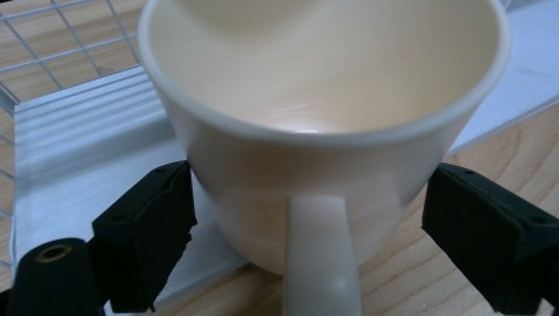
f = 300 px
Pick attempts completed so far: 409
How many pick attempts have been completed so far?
So far, 409 pick attempts have been completed.
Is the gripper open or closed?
Open, around the cup
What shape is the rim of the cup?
The rim of the cup is round.
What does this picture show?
A pale cup with its handle toward the camera sits between two black gripper fingers, with a white wire rack and a wood-grain surface around it.
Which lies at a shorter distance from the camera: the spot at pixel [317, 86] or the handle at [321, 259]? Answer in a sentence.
The handle at [321, 259] is closer.
